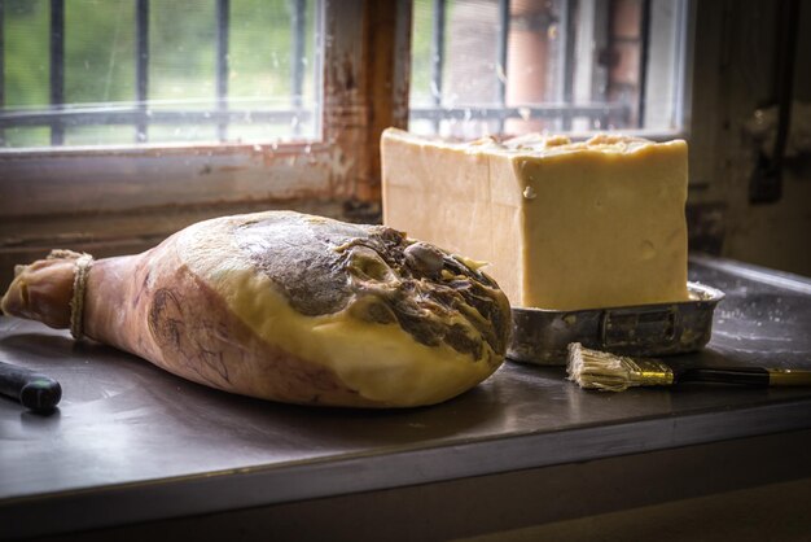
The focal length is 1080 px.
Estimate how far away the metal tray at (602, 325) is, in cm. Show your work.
Edges: (509, 345), (714, 312)
Real size ≈ 29.0 cm
Size in pixels = √((714 - 509)² + (345 - 312)²) = 208 px
Distance = focal length × real size / size in pixels = 1080 × 29.0 / 208 = 150.6 cm
